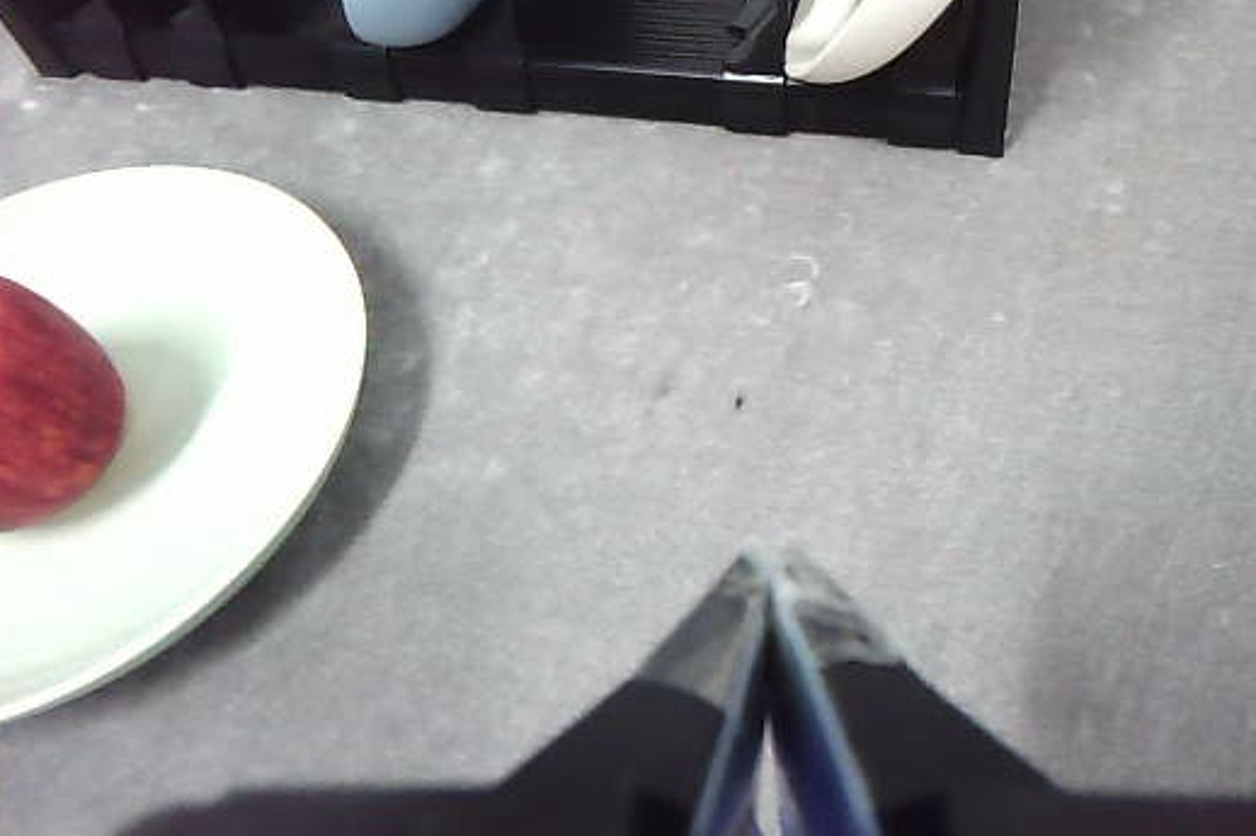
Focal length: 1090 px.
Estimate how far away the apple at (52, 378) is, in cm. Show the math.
Actual size ≈ 5.9 cm
Edges: (52, 304), (52, 514)
Apparent size = 514 − 304 = 210 px
Depth = focal length × actual size ÷ apparent size = 1090 × 5.9 ÷ 210 = 30.6 cm
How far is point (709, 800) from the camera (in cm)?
8.4
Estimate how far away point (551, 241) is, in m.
0.378
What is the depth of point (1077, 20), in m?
0.424
